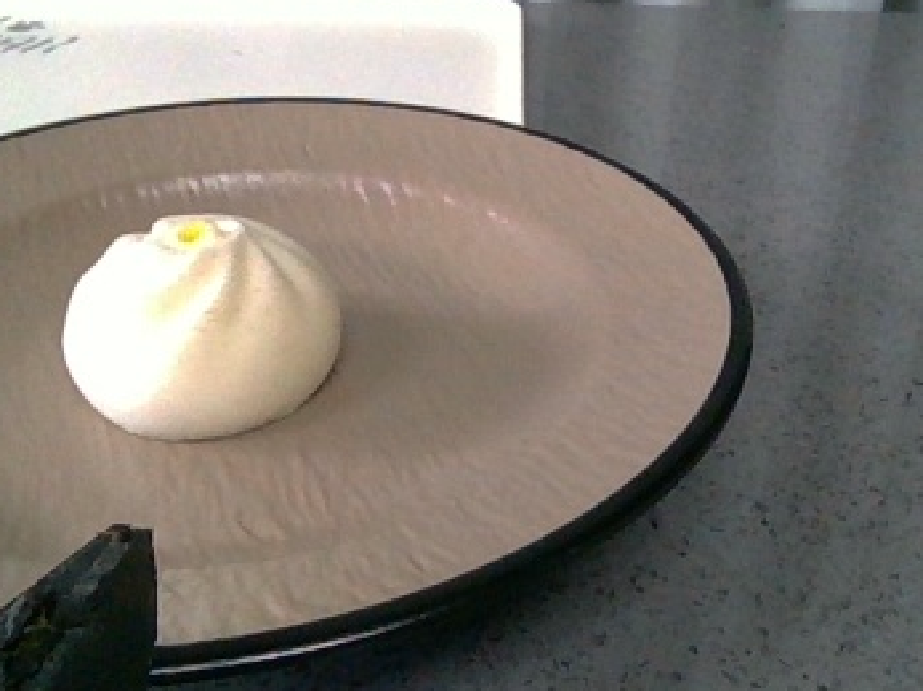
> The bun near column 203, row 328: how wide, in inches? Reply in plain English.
A grasp on the bun near column 203, row 328 requires a jaw opening of about 2 inches.
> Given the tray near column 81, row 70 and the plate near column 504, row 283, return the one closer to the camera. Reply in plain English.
Between the tray near column 81, row 70 and the plate near column 504, row 283, the lens is nearest to the plate.
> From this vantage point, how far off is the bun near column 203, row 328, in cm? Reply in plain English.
The estimated depth of the bun near column 203, row 328 from the camera is 21 centimetres.
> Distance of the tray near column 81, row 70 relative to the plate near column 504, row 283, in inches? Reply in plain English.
The 3D distance between the plate near column 504, row 283 and the tray near column 81, row 70 comes to 13 inches.
